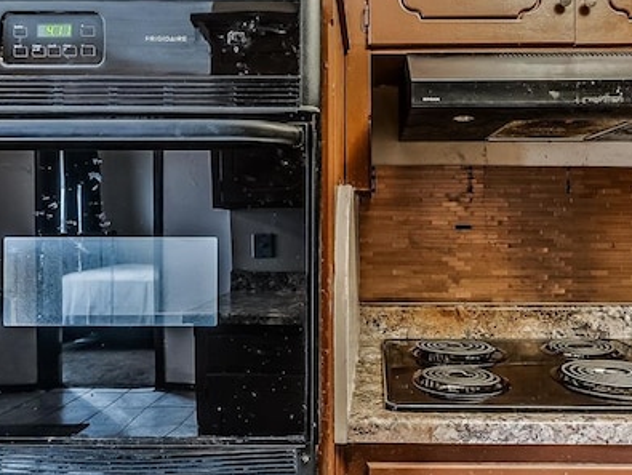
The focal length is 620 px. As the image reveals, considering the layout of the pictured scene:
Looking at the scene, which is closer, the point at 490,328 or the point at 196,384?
the point at 196,384

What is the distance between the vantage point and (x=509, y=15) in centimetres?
128

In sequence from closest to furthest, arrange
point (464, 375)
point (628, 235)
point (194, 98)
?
point (194, 98) → point (464, 375) → point (628, 235)

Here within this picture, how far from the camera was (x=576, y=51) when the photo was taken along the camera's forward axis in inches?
50.8

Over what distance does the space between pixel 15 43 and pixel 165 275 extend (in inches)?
16.6

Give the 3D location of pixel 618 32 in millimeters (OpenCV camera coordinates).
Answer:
(641, -434, 1270)

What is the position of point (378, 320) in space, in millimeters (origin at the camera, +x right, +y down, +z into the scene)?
(166, 218, 1644)

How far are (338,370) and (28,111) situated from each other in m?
0.62

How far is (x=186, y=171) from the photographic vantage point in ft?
3.09

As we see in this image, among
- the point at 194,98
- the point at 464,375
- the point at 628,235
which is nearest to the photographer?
the point at 194,98

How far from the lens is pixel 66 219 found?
3.13ft

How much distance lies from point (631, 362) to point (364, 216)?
73 cm

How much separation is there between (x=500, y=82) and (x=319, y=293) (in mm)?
559

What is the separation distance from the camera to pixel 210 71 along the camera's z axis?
3.10 ft

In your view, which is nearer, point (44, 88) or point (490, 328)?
point (44, 88)

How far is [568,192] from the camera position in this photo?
162cm

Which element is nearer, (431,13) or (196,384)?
(196,384)

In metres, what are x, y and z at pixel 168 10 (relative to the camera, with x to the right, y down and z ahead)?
(-0.22, -0.35, 0.95)

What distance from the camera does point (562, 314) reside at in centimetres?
161

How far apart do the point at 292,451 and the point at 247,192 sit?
1.31ft

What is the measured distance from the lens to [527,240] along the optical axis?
1629 millimetres

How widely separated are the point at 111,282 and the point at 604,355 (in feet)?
3.65

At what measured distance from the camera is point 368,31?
1303 millimetres
